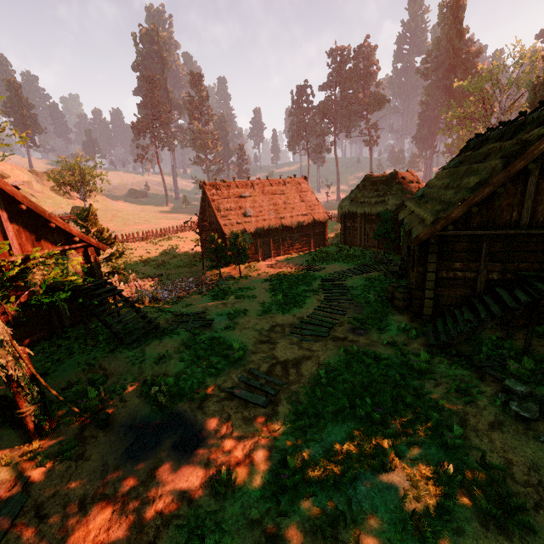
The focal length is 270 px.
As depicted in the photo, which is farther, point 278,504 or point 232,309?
point 232,309

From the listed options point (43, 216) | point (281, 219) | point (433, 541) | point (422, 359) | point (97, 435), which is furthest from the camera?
point (281, 219)

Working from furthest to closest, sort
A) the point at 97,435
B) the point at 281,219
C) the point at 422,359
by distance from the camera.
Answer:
the point at 281,219
the point at 422,359
the point at 97,435

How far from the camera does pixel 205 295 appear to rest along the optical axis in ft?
57.4

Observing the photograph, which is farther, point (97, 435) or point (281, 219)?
point (281, 219)

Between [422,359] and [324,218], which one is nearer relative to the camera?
[422,359]

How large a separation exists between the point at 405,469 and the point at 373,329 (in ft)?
19.8

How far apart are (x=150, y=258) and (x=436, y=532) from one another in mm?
30430

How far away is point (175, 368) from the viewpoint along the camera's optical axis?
9.19 meters

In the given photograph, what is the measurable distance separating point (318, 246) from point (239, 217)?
9886 mm

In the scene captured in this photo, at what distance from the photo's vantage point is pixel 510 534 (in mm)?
4312

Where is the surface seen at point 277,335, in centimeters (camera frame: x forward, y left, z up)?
(1103, -22, -257)

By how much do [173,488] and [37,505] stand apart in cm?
267

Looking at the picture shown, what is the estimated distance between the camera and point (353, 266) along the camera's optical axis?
19750 mm

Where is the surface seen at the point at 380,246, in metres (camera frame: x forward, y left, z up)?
(24.36, -9.71, 2.25)

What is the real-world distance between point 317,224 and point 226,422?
25.5 meters

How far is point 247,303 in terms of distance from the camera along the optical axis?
578 inches

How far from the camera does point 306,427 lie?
6.56 meters

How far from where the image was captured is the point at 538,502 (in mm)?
4617

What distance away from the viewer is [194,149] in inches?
2997

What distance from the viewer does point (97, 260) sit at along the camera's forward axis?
46.6 feet

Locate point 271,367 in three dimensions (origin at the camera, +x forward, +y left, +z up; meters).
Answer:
(8.91, 0.01, -3.13)

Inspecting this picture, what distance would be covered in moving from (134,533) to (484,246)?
41.7ft
